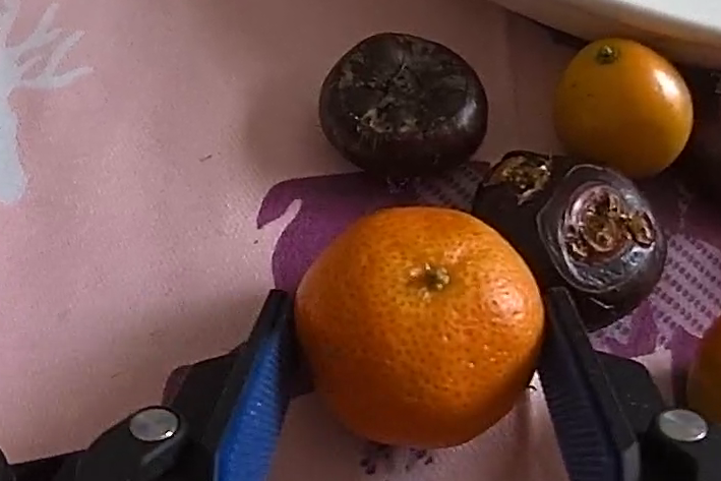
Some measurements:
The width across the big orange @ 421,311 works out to 4 cm.
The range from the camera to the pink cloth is 15 cm.
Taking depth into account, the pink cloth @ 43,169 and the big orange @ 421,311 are 12 cm apart.
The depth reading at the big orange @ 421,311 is 10 cm.
